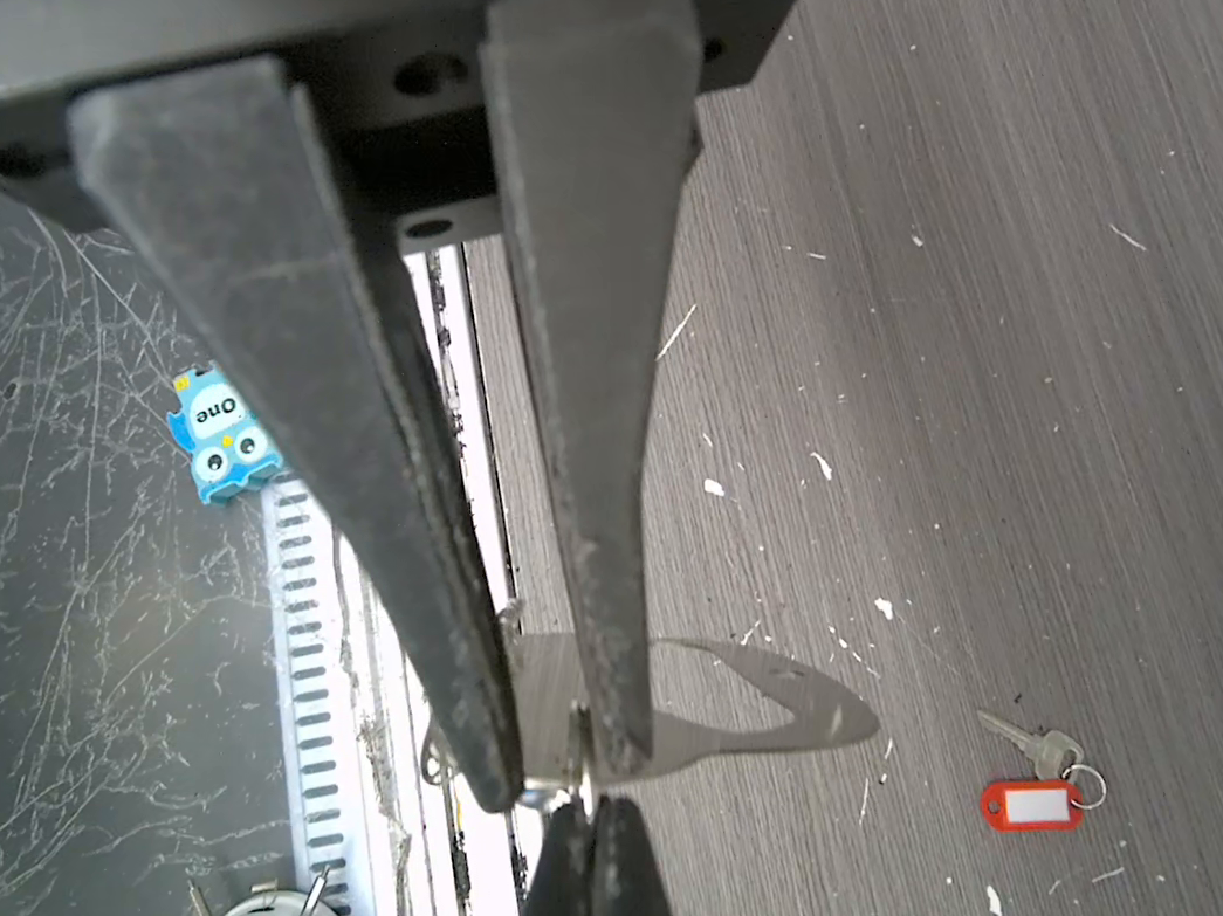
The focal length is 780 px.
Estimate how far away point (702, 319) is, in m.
0.45
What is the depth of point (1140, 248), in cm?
44.2
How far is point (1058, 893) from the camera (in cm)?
38.1
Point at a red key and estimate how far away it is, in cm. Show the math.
Position in the image: (1015, 804)
Edge pixels: (981, 808), (1076, 803)
Span in pixels = sqrt((1076 - 981)^2 + (808 - 803)^2) = 95 px
Actual span: about 4.6 cm
Distance from the camera = focal length * actual span / span in pixels = 780 * 4.6 / 95 = 37.8 cm
